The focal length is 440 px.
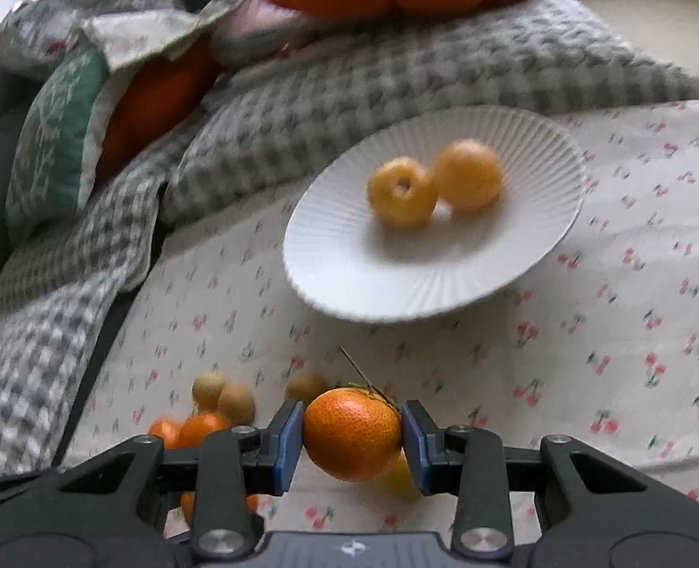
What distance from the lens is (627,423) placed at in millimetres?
181

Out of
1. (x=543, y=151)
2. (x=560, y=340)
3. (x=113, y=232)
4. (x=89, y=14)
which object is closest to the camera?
(x=560, y=340)

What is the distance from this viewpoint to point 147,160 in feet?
1.825

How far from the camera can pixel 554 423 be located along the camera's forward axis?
7.83 inches

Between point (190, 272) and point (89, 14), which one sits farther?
point (89, 14)

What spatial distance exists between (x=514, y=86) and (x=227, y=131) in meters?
0.315

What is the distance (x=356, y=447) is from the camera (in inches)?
4.79

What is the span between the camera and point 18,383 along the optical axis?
36.2cm

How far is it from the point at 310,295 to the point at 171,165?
1.352 feet

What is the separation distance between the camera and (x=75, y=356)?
1.267 feet

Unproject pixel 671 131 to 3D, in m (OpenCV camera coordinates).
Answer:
(0.272, -0.134, 0.288)

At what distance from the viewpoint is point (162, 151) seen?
0.581 m

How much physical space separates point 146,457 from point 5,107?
1133 mm

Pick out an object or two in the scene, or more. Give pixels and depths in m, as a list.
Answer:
- cherry-print cloth [684,321]: 0.198 m
- stemmed tangerine [352,434]: 0.123 m

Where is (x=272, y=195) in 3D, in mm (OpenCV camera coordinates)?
(-82, -95, 465)

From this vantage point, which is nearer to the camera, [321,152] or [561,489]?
[561,489]

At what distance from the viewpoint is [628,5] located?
1315mm

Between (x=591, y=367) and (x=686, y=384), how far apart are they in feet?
0.183
